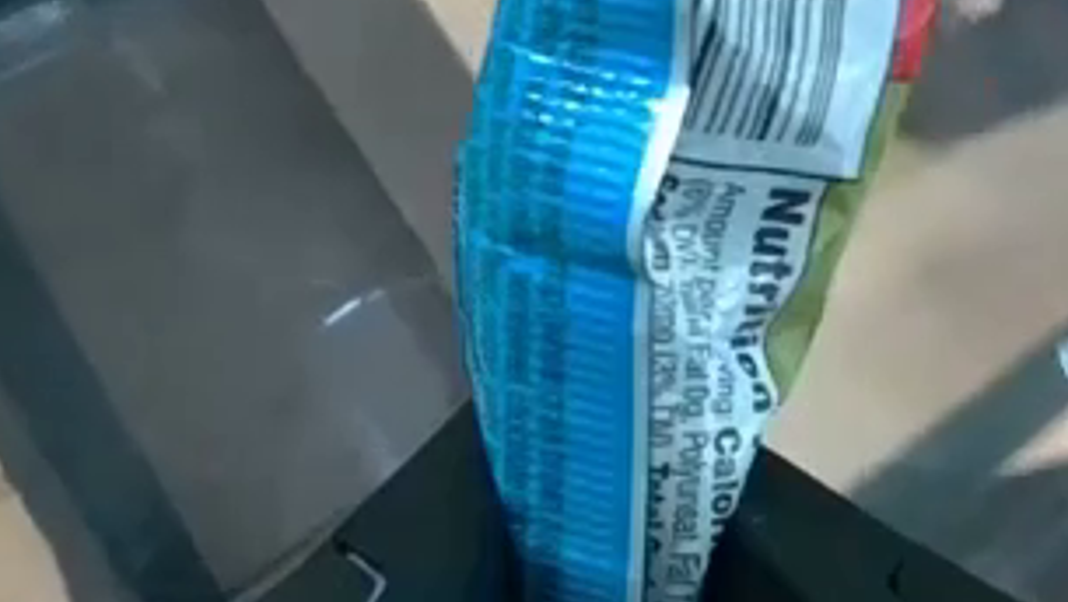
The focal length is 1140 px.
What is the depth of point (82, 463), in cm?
30.4
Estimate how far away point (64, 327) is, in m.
0.31
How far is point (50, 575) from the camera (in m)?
0.30
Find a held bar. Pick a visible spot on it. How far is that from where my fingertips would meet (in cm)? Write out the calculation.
Where the fingertips would meet: at (587, 447), depth ≈ 11.0 cm
Held bar: at (733, 26), depth ≈ 6.7 cm
Ahead = object depth - fingertip depth = 6.7 - 11.0 = -4.3 cm
Right of the fingertips ≈ 0.5 cm
Down from the fingertips ≈ -3.2 cm
Total distance = √(ahead² + right² + down²) = √((-4.3)² + 0.5² + (-3.2)²) = 5.4 cm
